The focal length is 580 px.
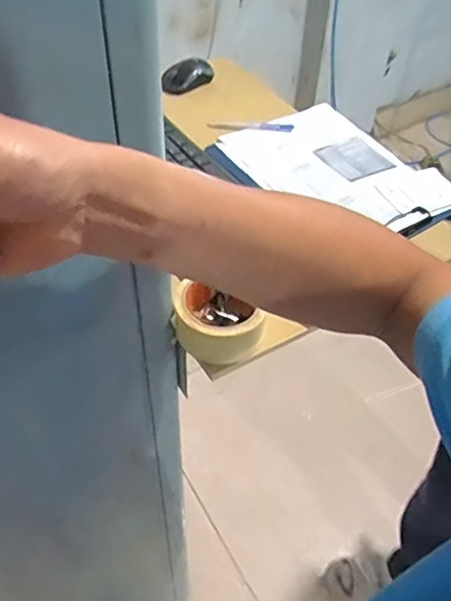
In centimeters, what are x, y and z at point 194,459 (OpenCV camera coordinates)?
(-8.4, 42.7, 158.6)

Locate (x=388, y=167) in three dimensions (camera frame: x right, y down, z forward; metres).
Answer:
(0.234, -0.191, 0.832)

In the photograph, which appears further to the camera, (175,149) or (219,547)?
(219,547)

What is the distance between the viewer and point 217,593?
4.801 feet

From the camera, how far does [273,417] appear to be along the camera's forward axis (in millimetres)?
1668

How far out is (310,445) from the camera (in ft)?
5.43

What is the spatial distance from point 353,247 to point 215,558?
1.32m

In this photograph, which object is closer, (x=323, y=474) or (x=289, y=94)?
(x=323, y=474)

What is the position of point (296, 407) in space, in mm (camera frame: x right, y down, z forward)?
(202, 304, 1677)

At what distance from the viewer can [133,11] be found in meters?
0.35

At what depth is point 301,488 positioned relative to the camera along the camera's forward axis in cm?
162.0

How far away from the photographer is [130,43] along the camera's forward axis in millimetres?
369

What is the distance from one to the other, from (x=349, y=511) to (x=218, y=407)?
1.473ft

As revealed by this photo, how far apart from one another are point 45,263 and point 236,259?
0.11m

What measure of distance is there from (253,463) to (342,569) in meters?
0.36

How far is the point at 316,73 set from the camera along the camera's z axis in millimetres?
2136

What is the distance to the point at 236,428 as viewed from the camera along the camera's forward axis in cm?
164.6

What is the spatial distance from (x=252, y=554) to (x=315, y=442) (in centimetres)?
34.3

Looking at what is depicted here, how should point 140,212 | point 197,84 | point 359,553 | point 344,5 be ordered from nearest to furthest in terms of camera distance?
point 140,212, point 197,84, point 359,553, point 344,5

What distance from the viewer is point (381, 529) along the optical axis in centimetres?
156.0

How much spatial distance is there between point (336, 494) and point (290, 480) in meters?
0.13

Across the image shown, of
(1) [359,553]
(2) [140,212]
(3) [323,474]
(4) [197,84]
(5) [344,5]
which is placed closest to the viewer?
(2) [140,212]

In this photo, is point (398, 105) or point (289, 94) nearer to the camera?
point (289, 94)
